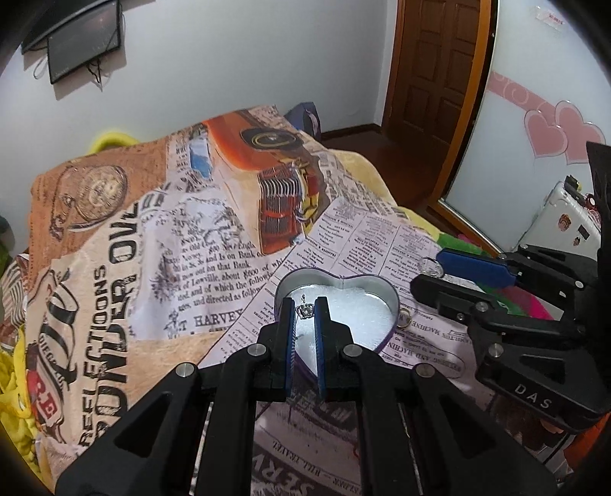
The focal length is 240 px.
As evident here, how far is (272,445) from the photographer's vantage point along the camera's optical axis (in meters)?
0.12

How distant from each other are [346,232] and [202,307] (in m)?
0.17

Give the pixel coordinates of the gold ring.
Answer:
[404, 318]

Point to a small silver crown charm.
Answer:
(305, 311)

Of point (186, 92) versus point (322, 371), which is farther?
point (186, 92)

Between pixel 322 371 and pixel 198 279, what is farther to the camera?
pixel 198 279

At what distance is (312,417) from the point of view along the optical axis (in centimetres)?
13.8

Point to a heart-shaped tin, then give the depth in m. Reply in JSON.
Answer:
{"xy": [366, 284], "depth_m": 0.192}

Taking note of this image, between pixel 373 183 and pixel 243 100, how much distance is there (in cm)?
110.0

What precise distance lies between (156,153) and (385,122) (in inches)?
75.37

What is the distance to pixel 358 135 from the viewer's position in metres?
1.87

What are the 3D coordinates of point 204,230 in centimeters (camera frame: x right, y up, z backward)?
(-11.2, 1.7, -24.2)

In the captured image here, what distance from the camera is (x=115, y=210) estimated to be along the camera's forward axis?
1.076ft

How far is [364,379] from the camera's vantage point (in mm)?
63

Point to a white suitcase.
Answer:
(565, 221)

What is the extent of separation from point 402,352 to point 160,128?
1348mm

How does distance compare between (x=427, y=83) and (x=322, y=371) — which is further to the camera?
(x=427, y=83)

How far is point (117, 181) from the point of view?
0.34m

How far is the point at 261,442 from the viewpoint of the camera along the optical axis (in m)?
0.12

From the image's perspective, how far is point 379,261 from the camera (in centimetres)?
23.9

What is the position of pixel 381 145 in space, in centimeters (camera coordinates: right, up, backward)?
(62.4, 82.8, -175.0)
